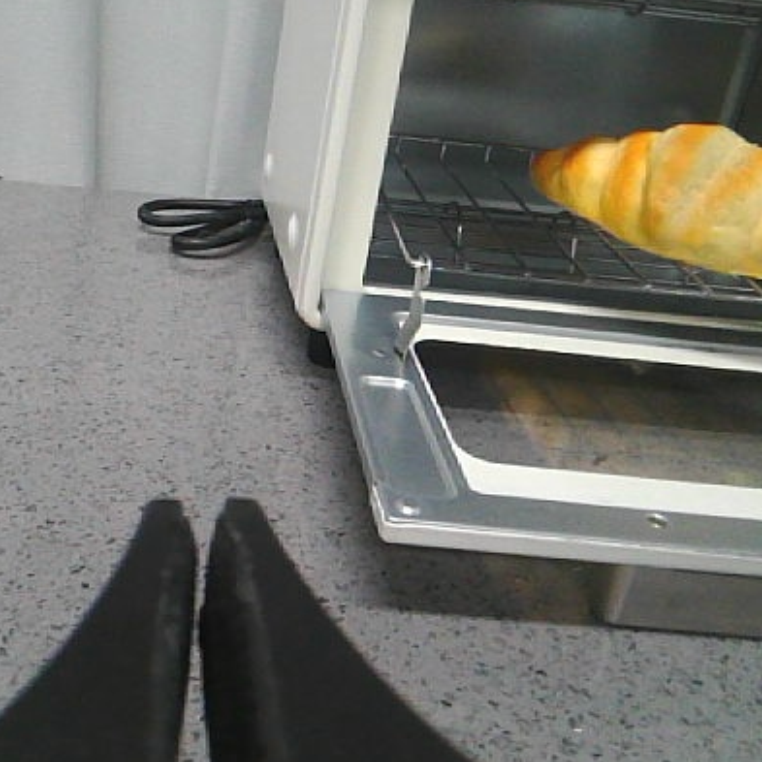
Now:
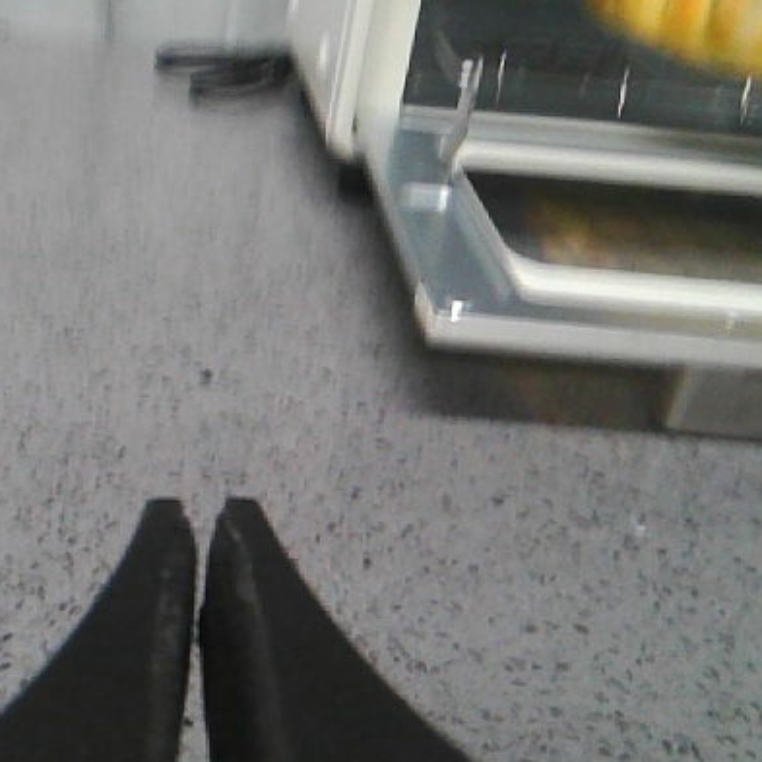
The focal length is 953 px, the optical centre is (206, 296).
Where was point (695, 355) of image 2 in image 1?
[623, 559]
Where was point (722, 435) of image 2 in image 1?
[657, 627]
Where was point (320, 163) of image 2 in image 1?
[292, 330]
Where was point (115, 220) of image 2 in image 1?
[97, 394]
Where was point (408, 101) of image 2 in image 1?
[369, 278]
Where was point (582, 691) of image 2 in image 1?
out of view
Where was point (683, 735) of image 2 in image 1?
out of view
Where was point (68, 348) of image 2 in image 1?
[50, 540]
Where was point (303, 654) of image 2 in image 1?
on the gripper
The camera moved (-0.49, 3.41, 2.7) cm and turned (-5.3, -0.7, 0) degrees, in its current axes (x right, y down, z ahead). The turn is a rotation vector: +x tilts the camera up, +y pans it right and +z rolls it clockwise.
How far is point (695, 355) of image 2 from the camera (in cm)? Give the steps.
In image 1: (623, 559)
Lens distortion: small
Without the rotation = (623, 559) rotated by (5.3, 0.7, 0) degrees = (628, 467)
Parallax in y = 467 − 355 = 112 px
Pixels from centre = 467 − 296 = 171 px
Depth = (focal length × move down − pixels from centre × move ahead) / parallax = (953 × 3.41 − 171 × 2.7) / 112 = (3249.73 − 461.7) / 112 = 2788.03 / 112 = 24.9 cm
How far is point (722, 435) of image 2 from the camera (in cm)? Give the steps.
In image 1: (657, 627)
Lens distortion: small
Without the rotation = (657, 627) rotated by (5.3, 0.7, 0) degrees = (659, 533)
Parallax in y = 533 − 435 = 98 px
Pixels from centre = 533 − 296 = 237 px
Depth = (focal length × move down − pixels from centre × move ahead) / parallax = (953 × 3.41 − 237 × 2.7) / 98 = (3249.73 − 639.9) / 98 = 2609.83 / 98 = 26.6 cm
